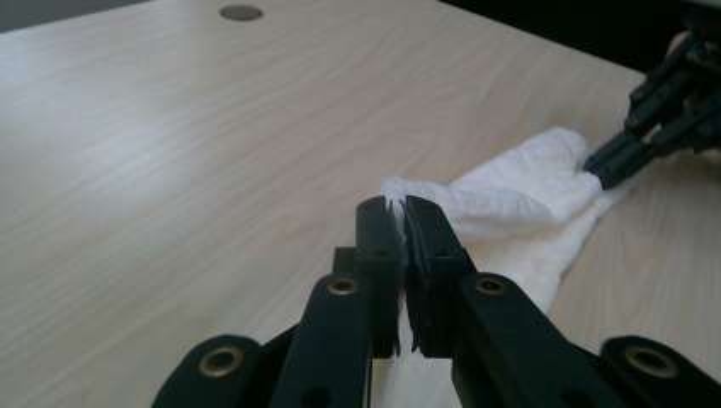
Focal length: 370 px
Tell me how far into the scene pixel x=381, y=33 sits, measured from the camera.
43.1 centimeters

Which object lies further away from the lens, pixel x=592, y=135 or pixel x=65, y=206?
pixel x=592, y=135

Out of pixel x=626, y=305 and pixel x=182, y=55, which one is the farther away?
pixel x=182, y=55

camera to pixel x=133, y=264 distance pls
19.3 centimeters

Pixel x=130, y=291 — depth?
18.3 centimeters

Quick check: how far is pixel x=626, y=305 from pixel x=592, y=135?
17.9 centimeters

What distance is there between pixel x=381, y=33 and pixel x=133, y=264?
36.3 centimeters

